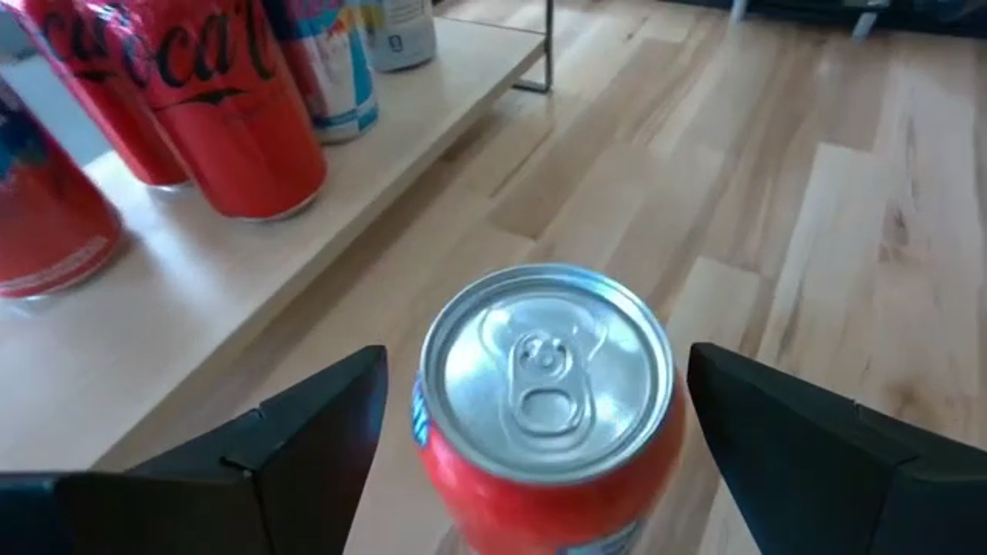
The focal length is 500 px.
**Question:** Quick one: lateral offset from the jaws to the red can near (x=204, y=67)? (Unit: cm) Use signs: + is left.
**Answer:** 12.8

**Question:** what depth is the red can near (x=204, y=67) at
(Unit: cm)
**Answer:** 19.9

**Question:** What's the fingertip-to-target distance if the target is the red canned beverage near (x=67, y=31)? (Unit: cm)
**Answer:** 26.2

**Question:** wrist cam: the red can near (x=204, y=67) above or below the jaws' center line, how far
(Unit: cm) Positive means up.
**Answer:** 6.9

